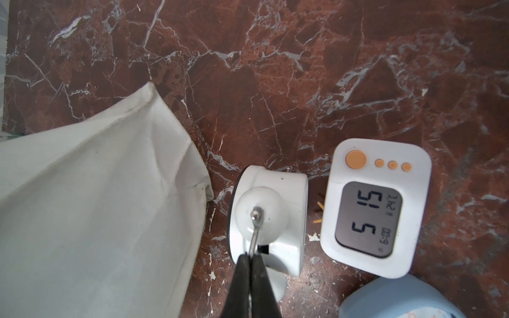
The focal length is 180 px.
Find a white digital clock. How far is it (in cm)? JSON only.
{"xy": [372, 209], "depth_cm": 14.7}
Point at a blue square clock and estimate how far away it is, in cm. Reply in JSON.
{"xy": [393, 300], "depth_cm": 14.3}
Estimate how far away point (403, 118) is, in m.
0.168
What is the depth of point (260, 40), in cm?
21.0
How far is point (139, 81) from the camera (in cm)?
27.3
